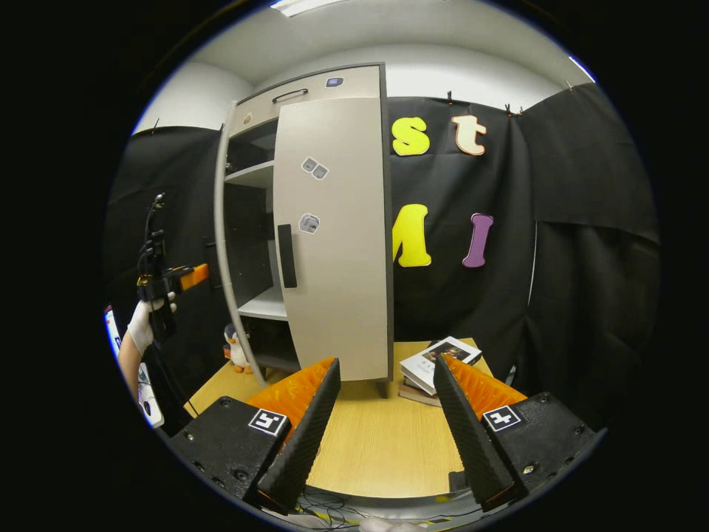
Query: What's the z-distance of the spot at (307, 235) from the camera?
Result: ~48.9 centimeters
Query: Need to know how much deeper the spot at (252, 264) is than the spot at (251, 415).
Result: ~68.7 centimeters
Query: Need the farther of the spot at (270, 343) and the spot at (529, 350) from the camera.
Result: The spot at (529, 350)
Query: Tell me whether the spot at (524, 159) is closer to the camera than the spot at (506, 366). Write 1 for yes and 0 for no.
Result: 1
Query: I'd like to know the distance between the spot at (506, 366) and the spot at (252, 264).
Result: ~153.1 centimeters
